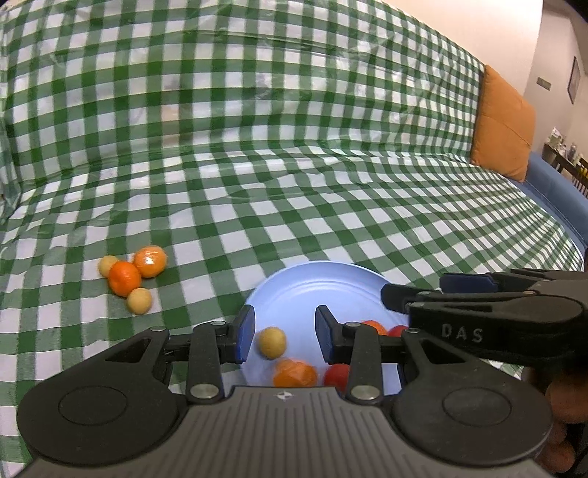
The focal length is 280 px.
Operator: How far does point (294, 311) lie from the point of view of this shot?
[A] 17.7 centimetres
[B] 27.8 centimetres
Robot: [B]
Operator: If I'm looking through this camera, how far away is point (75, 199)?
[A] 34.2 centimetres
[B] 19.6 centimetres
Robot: [A]
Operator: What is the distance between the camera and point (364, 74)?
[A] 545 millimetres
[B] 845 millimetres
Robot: [A]
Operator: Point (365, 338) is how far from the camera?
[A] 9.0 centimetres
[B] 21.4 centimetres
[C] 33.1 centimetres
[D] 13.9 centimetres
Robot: [A]
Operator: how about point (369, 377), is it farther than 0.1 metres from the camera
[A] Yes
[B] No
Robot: [B]
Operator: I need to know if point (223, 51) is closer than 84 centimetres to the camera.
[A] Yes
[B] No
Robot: [A]
